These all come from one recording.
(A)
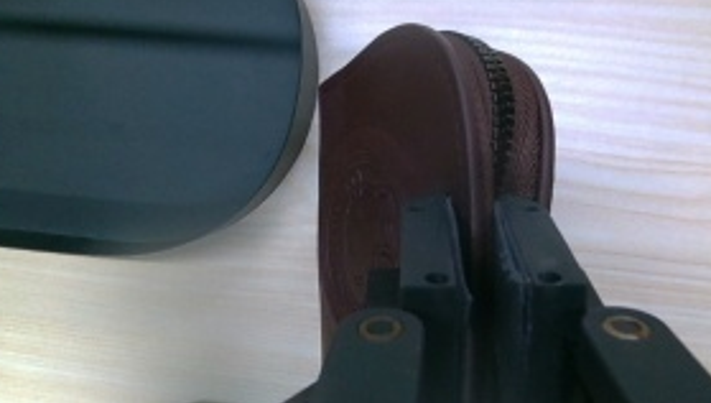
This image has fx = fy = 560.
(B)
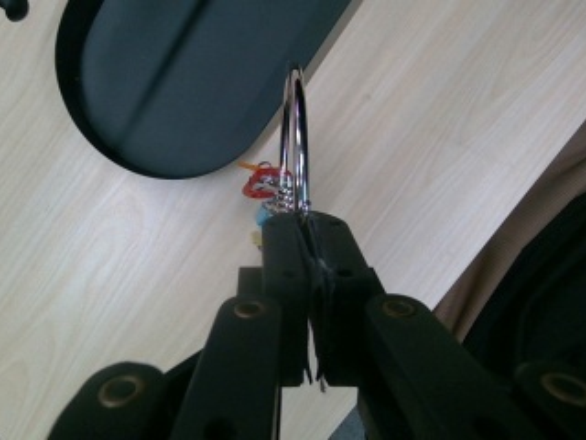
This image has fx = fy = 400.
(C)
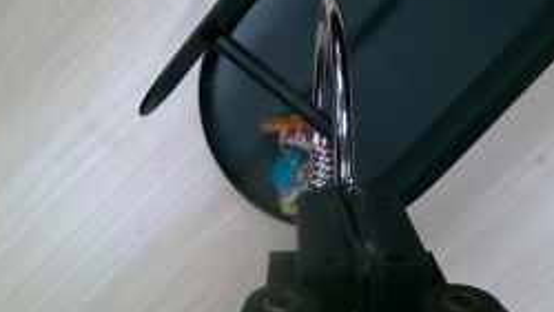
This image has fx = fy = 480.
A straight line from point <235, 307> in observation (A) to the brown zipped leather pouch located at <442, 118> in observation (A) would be 6.5 inches long.
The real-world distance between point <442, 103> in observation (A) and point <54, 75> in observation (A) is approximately 8.0 inches.
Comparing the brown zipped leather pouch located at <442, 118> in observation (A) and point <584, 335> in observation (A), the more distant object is the brown zipped leather pouch located at <442, 118> in observation (A).
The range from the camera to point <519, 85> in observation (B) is 12.6 inches.
